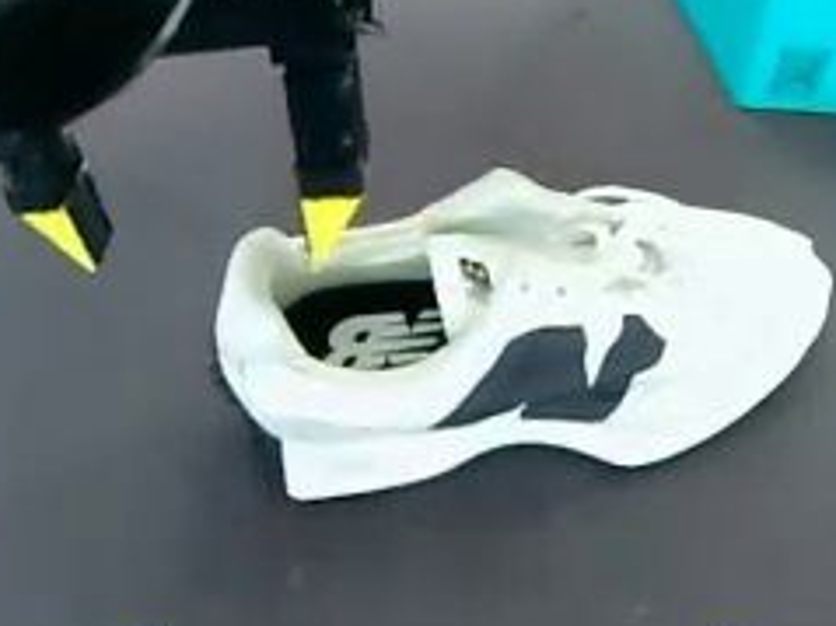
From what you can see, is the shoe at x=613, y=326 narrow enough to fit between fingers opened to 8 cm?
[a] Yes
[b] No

[b] No

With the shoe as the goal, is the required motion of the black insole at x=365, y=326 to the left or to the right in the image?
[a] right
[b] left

[a] right

